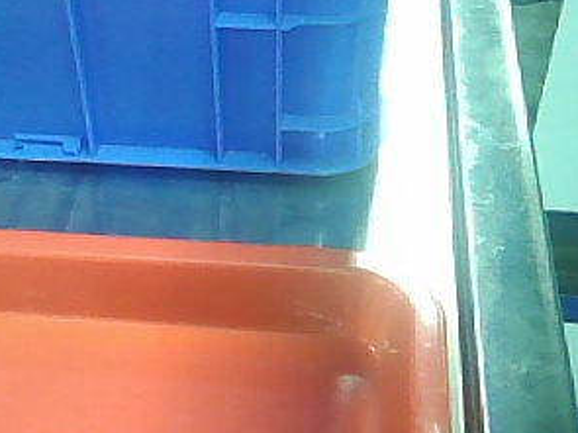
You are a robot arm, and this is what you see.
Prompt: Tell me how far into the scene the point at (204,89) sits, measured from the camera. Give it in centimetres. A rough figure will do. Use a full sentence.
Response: The point at (204,89) has a depth from the camera of 46 centimetres.

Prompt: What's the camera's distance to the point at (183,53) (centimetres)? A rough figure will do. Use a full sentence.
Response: From the viewpoint of this photo, the point at (183,53) is 45 centimetres away.

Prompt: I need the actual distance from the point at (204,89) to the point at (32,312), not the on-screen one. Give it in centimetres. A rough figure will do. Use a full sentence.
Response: In the real scene, the point at (204,89) and the point at (32,312) are separated by 13 centimetres, point to point.

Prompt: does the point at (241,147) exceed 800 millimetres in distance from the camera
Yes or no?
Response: no

